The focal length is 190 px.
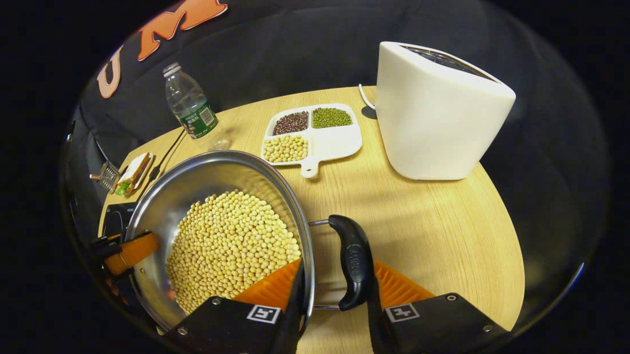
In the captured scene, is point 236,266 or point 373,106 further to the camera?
point 373,106

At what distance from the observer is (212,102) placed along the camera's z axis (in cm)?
53.3

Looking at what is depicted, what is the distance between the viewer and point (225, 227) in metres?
0.208

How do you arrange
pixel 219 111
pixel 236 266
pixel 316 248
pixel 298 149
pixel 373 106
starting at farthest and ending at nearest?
1. pixel 219 111
2. pixel 373 106
3. pixel 298 149
4. pixel 316 248
5. pixel 236 266

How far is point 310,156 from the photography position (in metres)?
0.284

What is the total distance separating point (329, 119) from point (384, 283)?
33.4cm

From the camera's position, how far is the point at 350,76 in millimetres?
522

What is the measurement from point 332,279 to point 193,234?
0.192m

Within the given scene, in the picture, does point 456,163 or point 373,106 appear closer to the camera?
point 456,163

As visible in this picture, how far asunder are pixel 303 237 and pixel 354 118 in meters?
0.290

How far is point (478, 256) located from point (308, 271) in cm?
21.9

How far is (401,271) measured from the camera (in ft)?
0.550

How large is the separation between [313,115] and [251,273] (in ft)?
1.111

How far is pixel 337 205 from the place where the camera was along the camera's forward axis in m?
0.240

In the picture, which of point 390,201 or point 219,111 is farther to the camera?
point 219,111

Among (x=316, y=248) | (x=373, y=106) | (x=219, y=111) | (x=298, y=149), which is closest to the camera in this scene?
(x=316, y=248)

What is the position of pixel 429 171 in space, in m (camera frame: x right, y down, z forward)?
(0.152, -0.013, 0.220)

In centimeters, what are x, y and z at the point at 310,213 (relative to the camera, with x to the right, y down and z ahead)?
(-0.6, 5.2, 23.9)

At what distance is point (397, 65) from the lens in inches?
6.69

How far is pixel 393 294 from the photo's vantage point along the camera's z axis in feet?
0.254

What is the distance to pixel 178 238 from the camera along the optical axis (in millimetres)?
207

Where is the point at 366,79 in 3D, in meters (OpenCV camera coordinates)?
(0.161, -0.367, 0.528)

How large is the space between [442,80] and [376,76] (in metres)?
0.490
